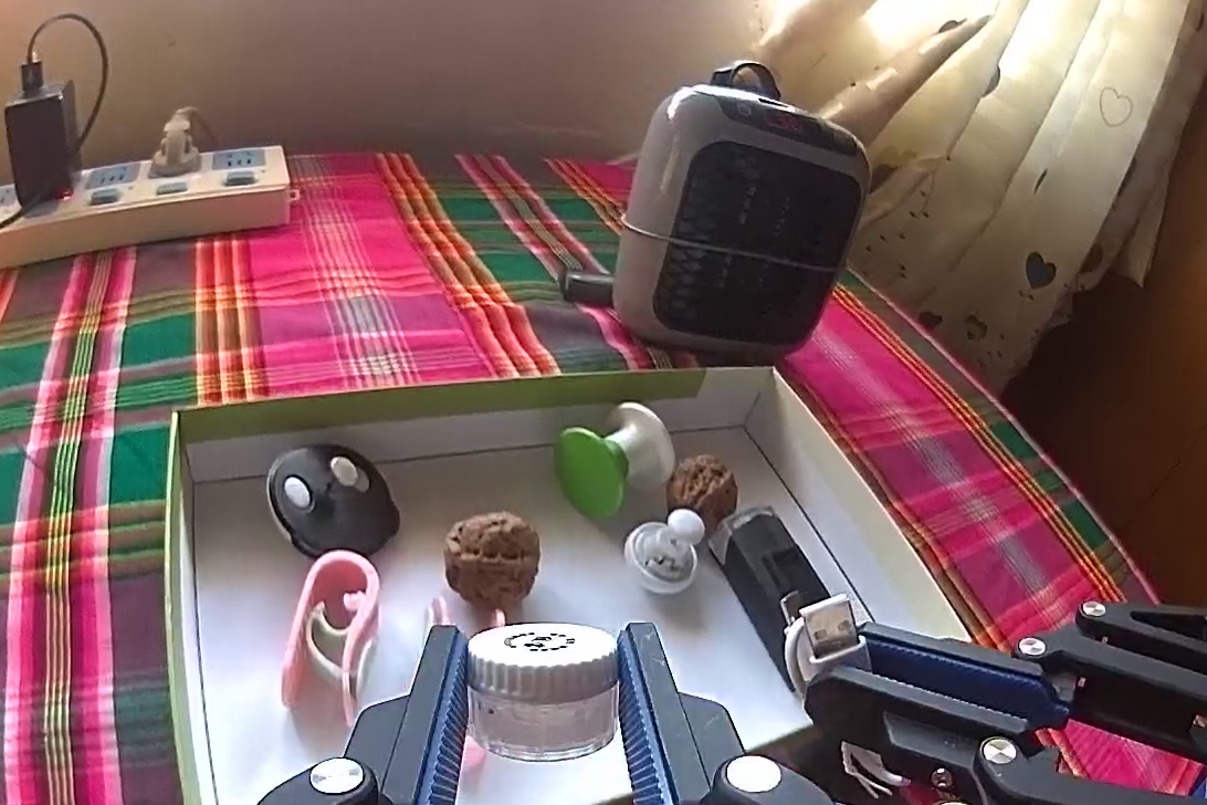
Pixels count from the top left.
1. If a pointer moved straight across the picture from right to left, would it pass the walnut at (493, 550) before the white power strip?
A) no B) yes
B) yes
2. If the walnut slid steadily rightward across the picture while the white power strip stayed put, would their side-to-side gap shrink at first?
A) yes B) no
B) no
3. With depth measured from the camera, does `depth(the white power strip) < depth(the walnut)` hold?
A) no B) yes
A) no
